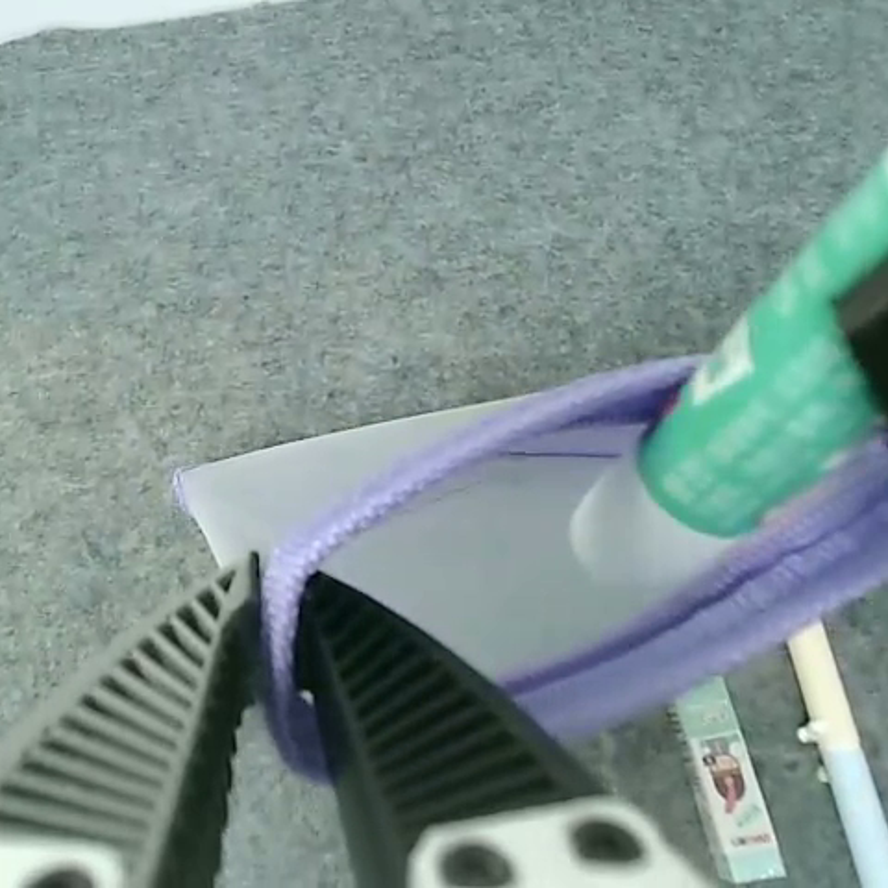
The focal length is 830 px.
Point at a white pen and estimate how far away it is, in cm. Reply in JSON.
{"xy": [842, 759], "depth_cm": 26.4}
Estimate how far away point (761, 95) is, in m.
0.38
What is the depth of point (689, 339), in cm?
33.4
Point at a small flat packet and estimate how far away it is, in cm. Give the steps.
Location: (722, 805)
Endpoints: (696, 795), (756, 776)
Size in the image = √((756 - 696)² + (795 - 776)²) = 63 px
True size ≈ 1.9 cm
Distance from the camera = focal length × true size / size in the image = 830 × 1.9 / 63 = 25.0 cm
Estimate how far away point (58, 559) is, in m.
0.31
